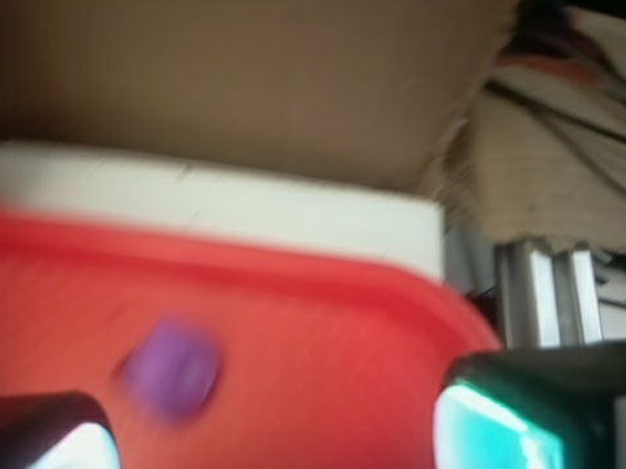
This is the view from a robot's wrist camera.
Depth reading at the spot at (298, 390)? 16.0 cm
Who is nearer to the camera, the spot at (210, 80) or the spot at (307, 451)? The spot at (307, 451)
distance from camera to the spot at (553, 242)? 18.3 cm
How distant is the spot at (298, 390) from the spot at (210, 80)? 13.2 cm
Work out how far the spot at (502, 149) is from the camera's viewpoint. 20.8 cm
what is distance between the spot at (447, 209) and the spot at (307, 451) 13.2 cm
What depth would a depth sensor at the camera report for the spot at (187, 186)? 20.2 cm
From where this photo was taken, how far away is the spot at (447, 209)? 21.6 cm
